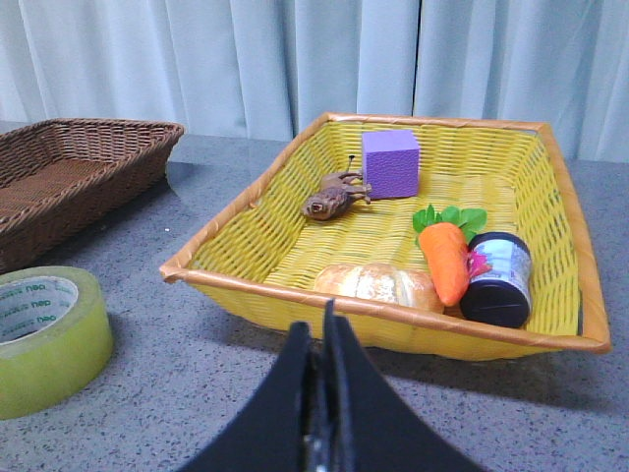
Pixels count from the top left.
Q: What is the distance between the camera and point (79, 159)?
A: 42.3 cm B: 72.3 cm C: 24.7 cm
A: B
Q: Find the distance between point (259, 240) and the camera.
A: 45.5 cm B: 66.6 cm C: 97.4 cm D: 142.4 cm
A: A
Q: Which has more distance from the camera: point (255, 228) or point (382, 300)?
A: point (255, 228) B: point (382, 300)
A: A
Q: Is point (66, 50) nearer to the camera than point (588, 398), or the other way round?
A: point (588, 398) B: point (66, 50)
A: A
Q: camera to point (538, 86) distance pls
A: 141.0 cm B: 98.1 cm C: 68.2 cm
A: C
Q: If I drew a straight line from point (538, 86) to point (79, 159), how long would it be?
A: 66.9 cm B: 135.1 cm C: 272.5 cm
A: A
